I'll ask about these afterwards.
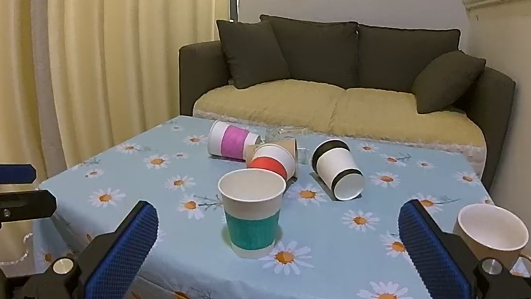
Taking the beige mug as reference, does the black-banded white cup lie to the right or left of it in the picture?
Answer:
left
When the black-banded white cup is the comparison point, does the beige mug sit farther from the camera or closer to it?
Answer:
closer
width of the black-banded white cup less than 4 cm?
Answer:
no
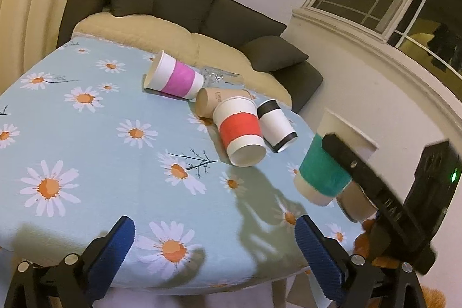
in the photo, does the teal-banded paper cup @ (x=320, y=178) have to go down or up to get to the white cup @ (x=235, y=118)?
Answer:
up
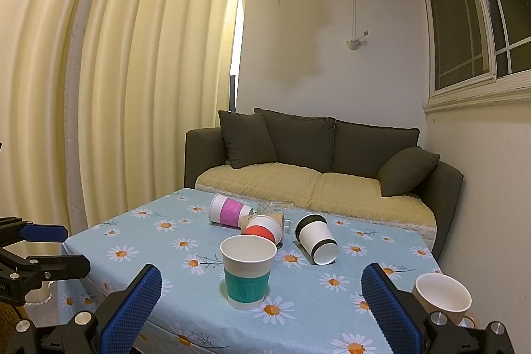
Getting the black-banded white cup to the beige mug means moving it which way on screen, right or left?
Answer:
right
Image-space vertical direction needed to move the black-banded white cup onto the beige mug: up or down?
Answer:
down
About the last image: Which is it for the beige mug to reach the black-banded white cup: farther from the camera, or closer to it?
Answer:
farther
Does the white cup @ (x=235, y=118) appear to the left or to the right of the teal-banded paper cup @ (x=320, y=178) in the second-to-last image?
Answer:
left
